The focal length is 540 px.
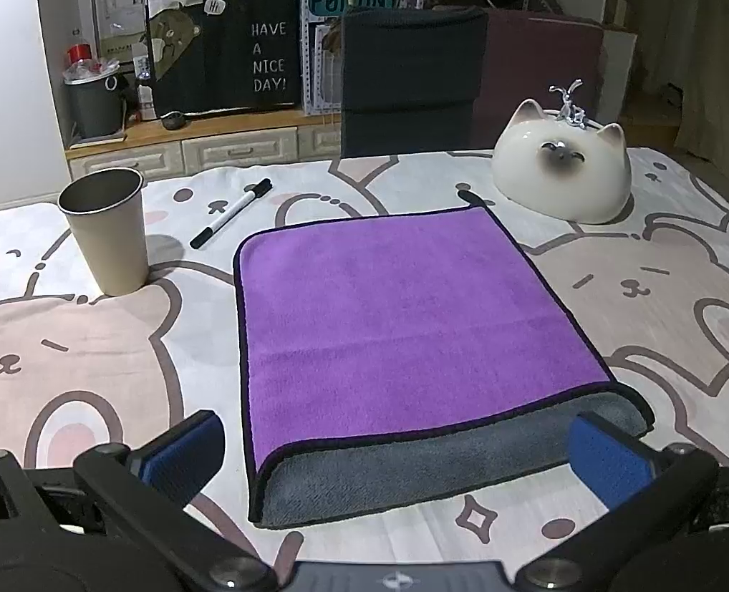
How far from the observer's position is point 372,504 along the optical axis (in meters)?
0.33

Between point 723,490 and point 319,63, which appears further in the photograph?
point 319,63

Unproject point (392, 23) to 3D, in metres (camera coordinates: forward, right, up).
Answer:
(1.140, 0.059, 0.639)

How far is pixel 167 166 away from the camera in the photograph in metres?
2.11

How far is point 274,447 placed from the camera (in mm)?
361

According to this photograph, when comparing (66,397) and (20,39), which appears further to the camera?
(20,39)

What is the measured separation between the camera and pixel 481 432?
0.36 metres

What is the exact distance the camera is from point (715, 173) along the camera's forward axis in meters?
2.44

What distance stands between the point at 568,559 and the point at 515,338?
40.4cm

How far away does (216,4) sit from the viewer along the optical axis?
181.3 centimetres

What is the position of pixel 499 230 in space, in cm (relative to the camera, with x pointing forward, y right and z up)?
(58.3, 15.0, 7.4)

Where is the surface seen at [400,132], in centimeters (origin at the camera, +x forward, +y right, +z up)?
(134.3, 9.1, 42.3)

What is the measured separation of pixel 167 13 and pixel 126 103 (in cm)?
47.2

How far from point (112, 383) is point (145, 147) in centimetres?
189.1

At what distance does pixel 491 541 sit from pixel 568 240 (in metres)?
0.38

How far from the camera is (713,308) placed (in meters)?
0.49

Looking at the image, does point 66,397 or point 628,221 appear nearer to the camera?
point 66,397

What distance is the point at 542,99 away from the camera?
2055mm

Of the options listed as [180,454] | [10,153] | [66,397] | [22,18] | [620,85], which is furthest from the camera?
[620,85]

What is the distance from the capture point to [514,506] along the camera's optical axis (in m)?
0.33

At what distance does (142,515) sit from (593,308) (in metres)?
0.49

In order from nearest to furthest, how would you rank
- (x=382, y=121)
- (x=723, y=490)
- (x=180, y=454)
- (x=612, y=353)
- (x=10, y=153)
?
(x=723, y=490), (x=180, y=454), (x=612, y=353), (x=382, y=121), (x=10, y=153)

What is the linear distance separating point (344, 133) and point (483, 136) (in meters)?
1.00
